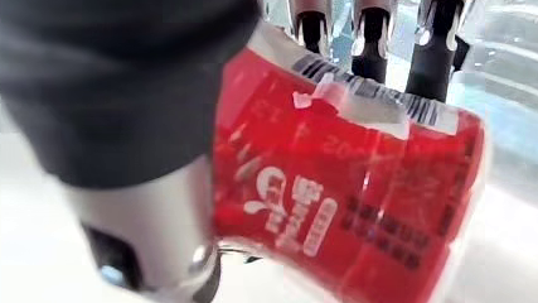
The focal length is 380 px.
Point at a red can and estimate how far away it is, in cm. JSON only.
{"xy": [347, 178], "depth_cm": 9.1}
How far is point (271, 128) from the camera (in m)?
0.096
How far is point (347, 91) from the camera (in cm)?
10.6
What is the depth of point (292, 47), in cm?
11.6
